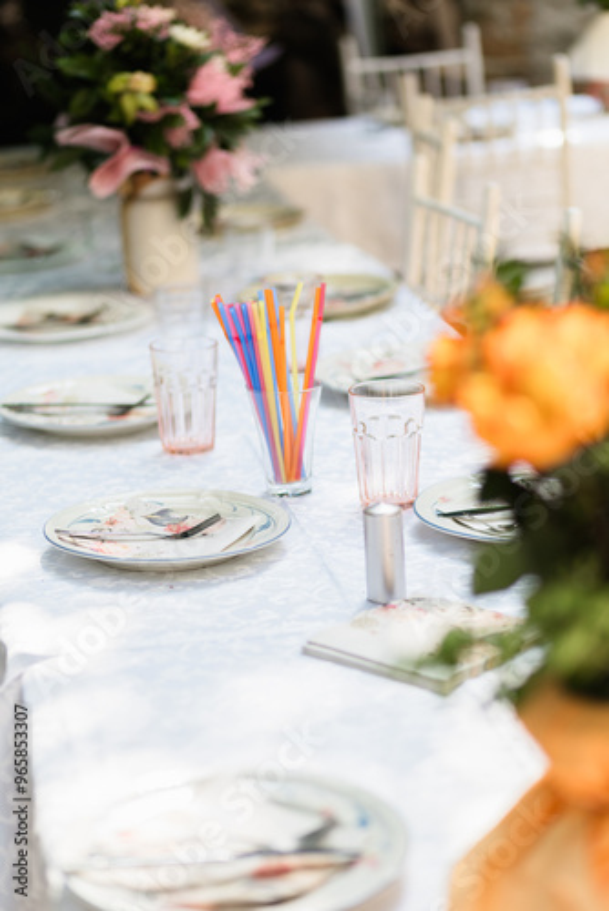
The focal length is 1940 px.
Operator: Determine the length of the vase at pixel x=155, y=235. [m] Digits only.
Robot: 0.188
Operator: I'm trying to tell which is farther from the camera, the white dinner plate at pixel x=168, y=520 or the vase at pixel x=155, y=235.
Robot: vase
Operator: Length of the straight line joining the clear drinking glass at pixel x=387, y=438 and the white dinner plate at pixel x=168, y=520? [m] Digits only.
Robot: 0.242
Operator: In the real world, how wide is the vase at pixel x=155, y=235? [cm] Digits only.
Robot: 11.8
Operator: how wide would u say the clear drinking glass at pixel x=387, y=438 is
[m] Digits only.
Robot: 0.068
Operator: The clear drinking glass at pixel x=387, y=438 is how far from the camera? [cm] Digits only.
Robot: 201.5
